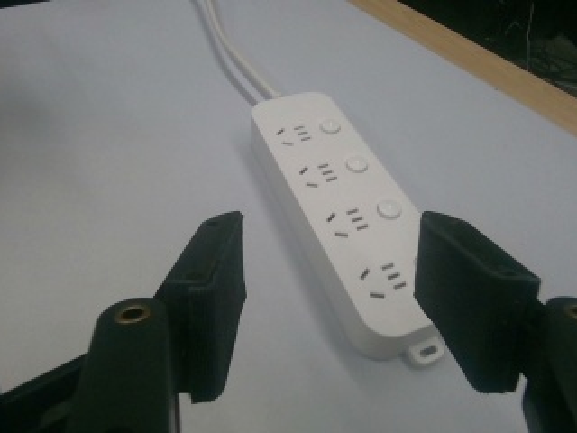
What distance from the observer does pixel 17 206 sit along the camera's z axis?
26.7 centimetres

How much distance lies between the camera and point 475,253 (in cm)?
7.8

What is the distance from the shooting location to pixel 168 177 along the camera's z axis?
0.291 metres

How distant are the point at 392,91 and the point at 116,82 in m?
0.261

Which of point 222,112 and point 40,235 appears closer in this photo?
point 40,235

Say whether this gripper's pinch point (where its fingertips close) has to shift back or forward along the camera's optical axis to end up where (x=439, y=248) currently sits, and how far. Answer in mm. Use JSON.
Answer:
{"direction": "back", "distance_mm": 25}

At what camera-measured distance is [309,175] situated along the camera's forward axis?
0.257 meters

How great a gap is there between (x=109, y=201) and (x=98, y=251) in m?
0.043

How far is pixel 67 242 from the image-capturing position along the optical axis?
0.251m

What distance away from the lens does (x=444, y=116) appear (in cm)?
35.7

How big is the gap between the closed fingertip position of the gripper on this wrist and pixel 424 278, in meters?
0.031

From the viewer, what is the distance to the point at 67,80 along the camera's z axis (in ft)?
1.185

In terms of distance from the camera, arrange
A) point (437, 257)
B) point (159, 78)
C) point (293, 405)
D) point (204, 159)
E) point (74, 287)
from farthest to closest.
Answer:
1. point (159, 78)
2. point (204, 159)
3. point (74, 287)
4. point (293, 405)
5. point (437, 257)

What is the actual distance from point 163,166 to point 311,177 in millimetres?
119

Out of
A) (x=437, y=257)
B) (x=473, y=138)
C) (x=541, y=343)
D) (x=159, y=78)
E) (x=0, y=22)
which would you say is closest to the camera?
(x=541, y=343)

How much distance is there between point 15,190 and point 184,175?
11.8 cm

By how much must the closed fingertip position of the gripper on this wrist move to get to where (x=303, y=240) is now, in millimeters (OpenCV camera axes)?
(1, 9, 138)

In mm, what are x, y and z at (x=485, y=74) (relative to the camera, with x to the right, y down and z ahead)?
(215, -154, 424)

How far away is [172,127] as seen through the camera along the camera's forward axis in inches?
12.89

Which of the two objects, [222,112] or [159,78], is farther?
[159,78]

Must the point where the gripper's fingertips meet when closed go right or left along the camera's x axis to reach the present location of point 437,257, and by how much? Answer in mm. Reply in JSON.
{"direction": "right", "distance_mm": 25}

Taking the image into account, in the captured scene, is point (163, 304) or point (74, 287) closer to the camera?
point (163, 304)

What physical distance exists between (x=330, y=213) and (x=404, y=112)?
0.563 feet

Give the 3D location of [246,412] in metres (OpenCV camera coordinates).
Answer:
(-0.021, 0.098, 0.195)

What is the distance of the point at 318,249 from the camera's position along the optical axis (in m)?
0.229

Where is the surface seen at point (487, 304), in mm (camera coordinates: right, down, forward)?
(37, 16, 72)

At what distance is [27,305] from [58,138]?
0.490ft
